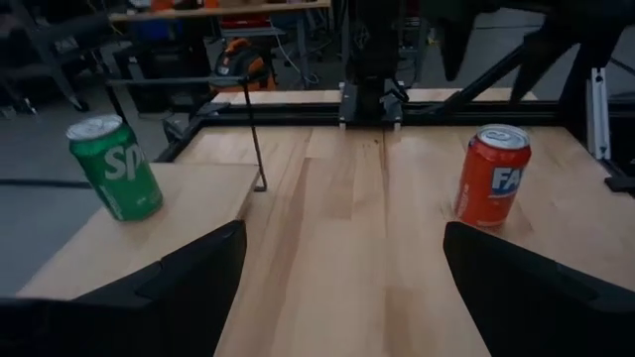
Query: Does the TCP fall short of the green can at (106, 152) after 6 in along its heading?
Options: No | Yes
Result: Yes
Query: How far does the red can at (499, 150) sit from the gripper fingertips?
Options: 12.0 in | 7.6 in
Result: 12.0 in
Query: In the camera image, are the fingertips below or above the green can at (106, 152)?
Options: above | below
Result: below
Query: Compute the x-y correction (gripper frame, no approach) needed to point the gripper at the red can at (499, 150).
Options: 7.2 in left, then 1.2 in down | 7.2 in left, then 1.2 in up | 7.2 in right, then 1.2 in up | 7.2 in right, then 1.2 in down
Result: 7.2 in right, then 1.2 in down
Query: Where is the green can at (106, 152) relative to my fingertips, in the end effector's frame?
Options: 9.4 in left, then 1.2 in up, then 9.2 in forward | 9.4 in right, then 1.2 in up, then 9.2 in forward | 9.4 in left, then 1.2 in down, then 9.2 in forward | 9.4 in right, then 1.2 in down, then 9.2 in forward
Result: 9.4 in left, then 1.2 in down, then 9.2 in forward
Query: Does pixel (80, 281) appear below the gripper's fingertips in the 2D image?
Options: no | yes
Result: yes
